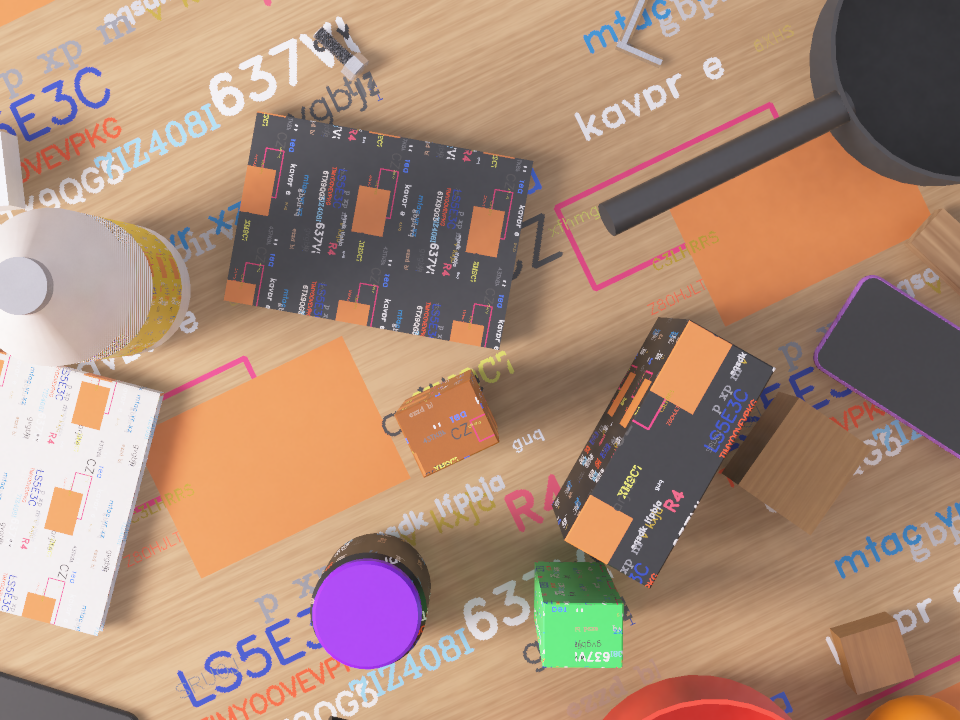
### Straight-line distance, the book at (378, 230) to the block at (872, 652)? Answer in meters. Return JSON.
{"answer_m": 0.43}

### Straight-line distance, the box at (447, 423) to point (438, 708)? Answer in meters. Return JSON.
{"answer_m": 0.27}

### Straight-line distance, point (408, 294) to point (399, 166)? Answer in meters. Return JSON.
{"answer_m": 0.08}

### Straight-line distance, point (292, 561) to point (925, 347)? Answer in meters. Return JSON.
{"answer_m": 0.45}

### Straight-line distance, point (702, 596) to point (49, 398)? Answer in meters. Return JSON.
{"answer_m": 0.45}

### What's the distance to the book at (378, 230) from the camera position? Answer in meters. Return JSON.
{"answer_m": 1.32}

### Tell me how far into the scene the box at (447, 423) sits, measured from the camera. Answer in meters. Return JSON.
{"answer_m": 1.16}

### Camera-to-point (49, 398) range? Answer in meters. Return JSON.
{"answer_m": 1.32}

